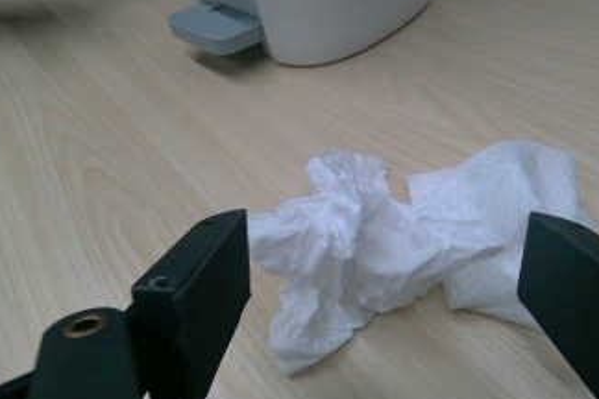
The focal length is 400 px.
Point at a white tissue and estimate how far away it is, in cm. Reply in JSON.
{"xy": [361, 248], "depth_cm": 13.6}
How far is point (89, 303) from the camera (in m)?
0.168
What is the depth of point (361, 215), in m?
0.133
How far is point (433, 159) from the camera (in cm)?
21.1
